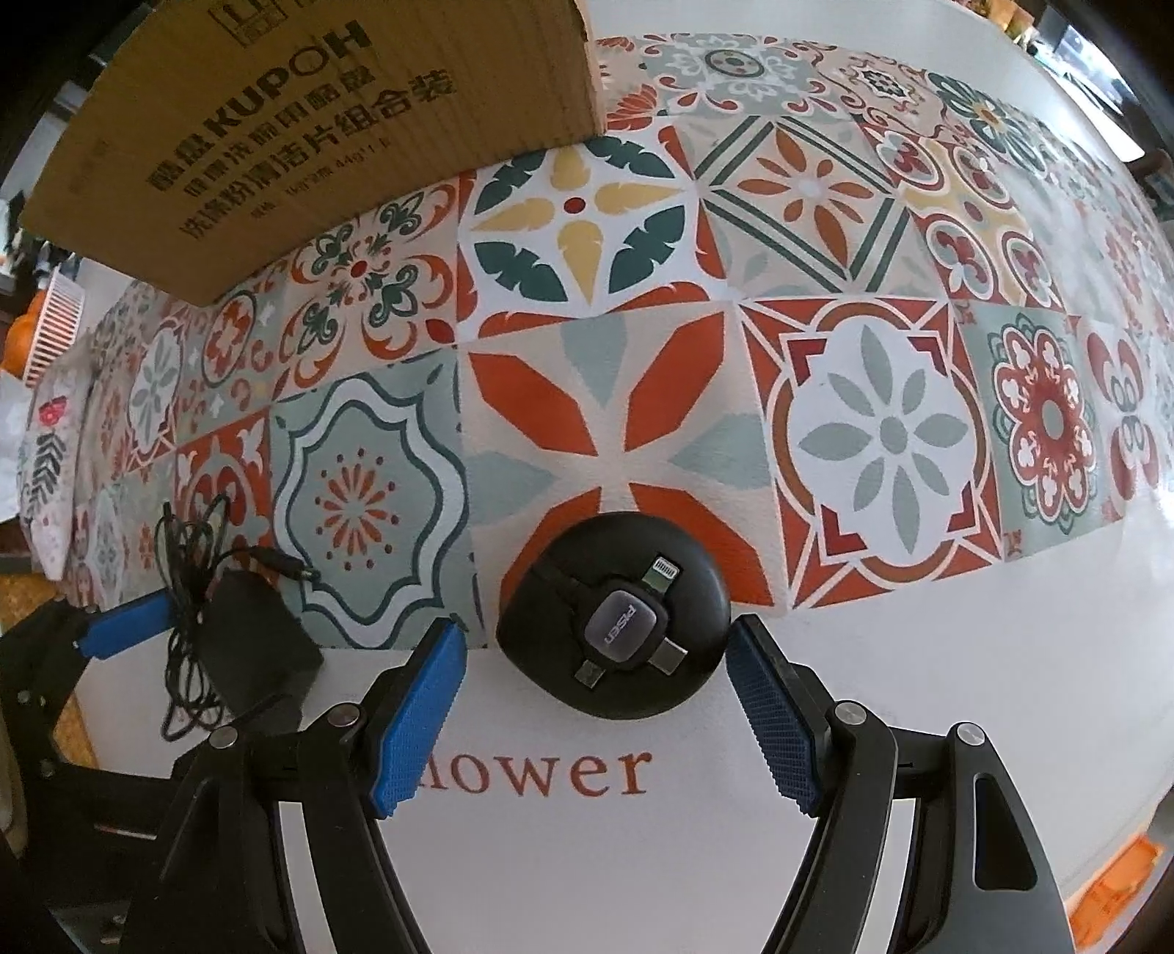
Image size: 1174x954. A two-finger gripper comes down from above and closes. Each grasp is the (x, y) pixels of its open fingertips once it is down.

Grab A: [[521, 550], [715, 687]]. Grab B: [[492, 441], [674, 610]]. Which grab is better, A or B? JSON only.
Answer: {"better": "A", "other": "finger_hits_object"}

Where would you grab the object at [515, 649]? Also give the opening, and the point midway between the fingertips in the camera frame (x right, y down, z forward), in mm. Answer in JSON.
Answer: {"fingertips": [[491, 563], [757, 652]], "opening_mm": 82, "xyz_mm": [8, 29, 124]}

